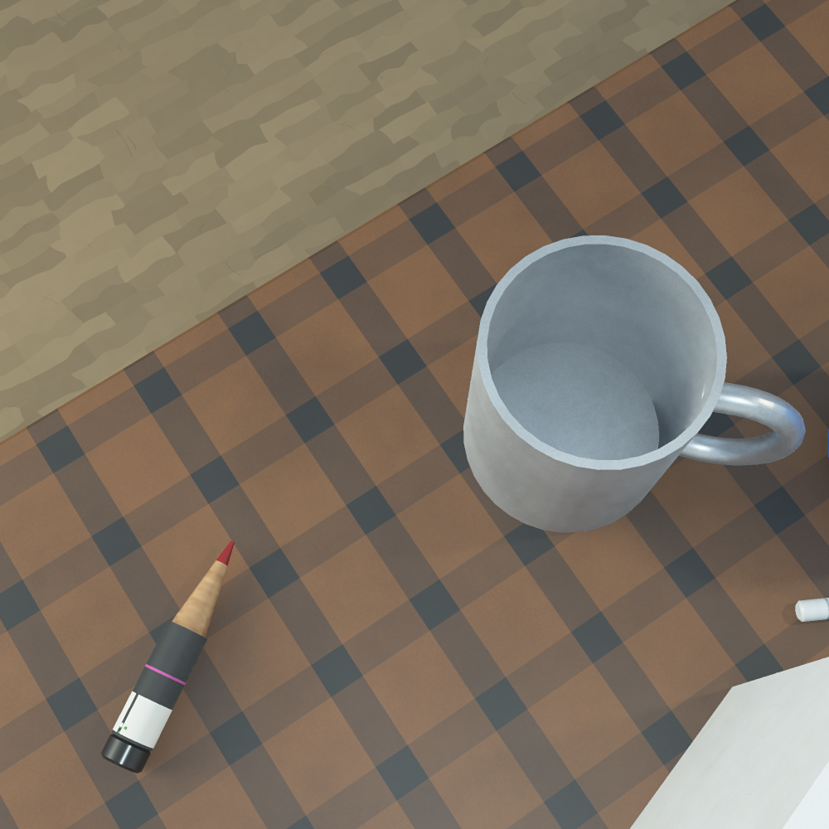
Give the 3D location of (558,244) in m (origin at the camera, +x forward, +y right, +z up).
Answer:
(0.393, 0.046, 0.055)

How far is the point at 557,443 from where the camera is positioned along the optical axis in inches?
18.44

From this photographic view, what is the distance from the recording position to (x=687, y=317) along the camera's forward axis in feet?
1.32

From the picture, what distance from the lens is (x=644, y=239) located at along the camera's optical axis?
498mm

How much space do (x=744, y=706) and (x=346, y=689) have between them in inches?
5.51

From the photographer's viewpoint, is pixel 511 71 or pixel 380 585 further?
pixel 511 71

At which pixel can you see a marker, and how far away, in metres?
(165, 674), 0.431 metres

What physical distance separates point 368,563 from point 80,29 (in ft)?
3.81

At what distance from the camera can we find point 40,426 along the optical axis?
47.3 centimetres

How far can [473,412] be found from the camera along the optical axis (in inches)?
16.51

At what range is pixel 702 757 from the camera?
405mm

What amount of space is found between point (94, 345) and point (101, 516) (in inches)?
35.12

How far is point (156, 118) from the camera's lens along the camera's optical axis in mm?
1399

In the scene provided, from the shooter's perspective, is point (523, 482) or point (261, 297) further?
point (261, 297)

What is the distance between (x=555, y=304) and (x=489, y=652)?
0.424ft

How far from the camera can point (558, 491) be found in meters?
0.41

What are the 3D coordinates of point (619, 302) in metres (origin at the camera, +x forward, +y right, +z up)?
(0.433, 0.072, 0.040)

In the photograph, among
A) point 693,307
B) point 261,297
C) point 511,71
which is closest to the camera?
point 693,307
